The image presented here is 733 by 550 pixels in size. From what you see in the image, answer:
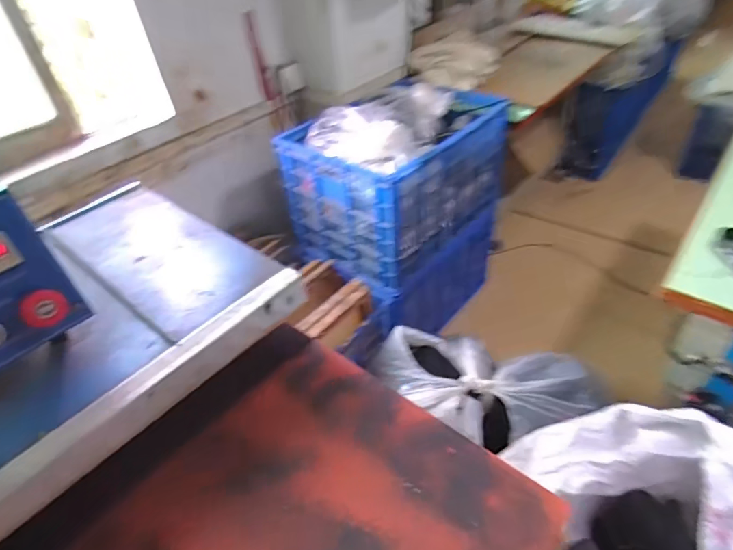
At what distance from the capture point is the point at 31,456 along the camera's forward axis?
47.2 centimetres

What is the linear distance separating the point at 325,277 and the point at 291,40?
767 millimetres

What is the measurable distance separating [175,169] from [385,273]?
0.700 meters

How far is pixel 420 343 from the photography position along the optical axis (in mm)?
1233

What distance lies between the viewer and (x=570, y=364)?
1251 mm

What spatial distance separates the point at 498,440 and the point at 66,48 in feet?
4.609

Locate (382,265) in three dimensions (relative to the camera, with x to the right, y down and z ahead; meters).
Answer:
(0.048, -0.030, 1.331)

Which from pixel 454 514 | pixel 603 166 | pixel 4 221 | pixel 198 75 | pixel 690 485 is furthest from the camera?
pixel 603 166

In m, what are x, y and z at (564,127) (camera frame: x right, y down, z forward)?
(1.009, -0.751, 2.270)

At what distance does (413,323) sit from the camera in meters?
1.523

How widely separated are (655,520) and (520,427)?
379 mm

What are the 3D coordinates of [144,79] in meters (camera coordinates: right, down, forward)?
(-0.596, -0.525, 1.205)

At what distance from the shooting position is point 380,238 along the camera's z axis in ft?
4.197

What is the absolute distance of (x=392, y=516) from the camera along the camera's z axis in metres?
0.523

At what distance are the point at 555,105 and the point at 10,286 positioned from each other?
234.1 centimetres

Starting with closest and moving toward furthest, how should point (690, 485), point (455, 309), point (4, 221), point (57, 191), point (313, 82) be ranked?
point (4, 221)
point (690, 485)
point (57, 191)
point (313, 82)
point (455, 309)

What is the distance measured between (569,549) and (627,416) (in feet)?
1.067

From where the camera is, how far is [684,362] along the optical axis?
4.080 ft

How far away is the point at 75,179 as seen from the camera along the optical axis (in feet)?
3.735

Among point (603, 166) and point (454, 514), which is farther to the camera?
point (603, 166)

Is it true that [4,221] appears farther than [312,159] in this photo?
No

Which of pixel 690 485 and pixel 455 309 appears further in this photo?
pixel 455 309

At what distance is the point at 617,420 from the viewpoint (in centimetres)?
100.9
